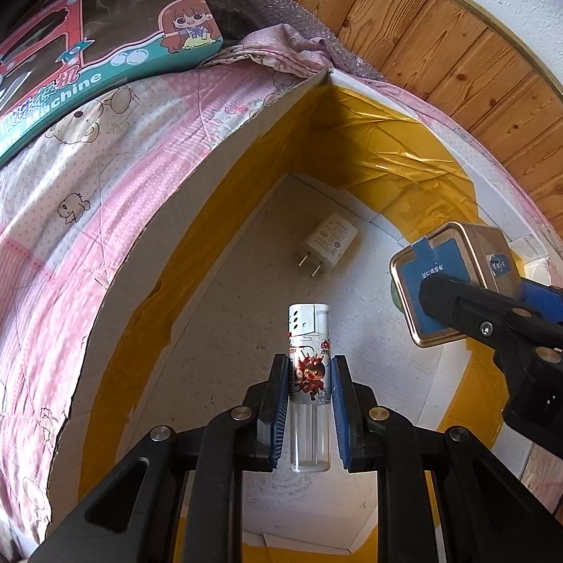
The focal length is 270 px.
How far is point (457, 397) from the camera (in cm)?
19.4
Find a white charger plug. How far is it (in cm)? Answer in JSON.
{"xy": [330, 243], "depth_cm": 20.9}
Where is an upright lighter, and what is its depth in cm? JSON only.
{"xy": [309, 367], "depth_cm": 11.5}
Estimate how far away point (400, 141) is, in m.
0.153
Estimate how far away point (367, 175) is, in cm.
19.5
